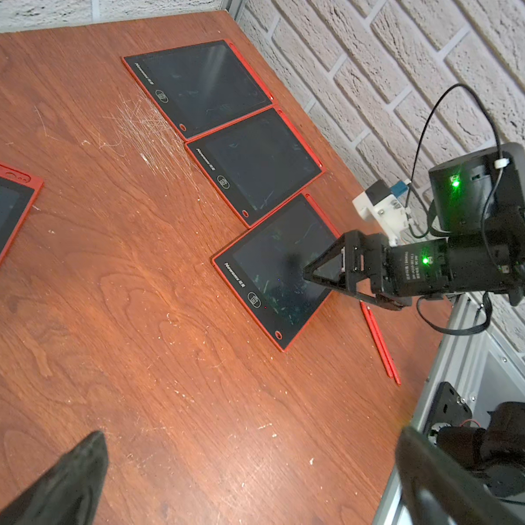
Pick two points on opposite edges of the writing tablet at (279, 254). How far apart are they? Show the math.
Actual size ≈ 13.8 cm
Opposite edges: (257, 225), (319, 306)
Size in pixels = √((319 − 257)² + (306 − 225)²) = 102 px
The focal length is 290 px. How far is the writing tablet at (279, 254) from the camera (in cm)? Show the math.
Depth = focal length × actual size / size in pixels = 290 × 13.8 / 102 = 39.2 cm
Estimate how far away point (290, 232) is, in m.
0.438
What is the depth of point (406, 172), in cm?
53.5
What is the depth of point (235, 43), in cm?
53.8
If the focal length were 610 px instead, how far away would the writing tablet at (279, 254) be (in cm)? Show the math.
Depth = focal length × actual size / size in pixels = 610 × 13.8 / 102 = 82.5 cm
